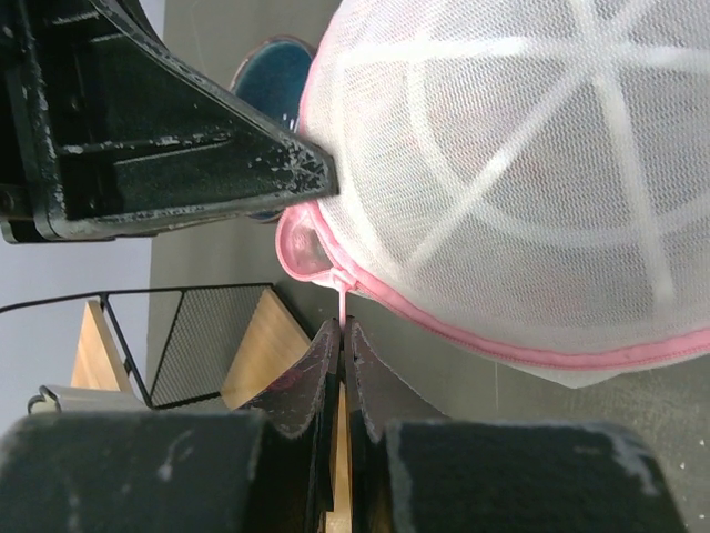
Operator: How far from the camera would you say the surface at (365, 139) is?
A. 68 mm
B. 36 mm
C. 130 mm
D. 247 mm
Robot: C.
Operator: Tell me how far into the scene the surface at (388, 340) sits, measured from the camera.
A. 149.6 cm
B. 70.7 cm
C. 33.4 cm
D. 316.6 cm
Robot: C.
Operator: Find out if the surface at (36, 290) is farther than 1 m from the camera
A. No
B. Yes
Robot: A.
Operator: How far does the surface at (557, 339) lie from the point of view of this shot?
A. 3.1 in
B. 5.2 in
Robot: B.
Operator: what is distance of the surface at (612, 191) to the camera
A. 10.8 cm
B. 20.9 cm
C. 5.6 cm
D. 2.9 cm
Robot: A.
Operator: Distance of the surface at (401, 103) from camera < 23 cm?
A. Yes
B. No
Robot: A.
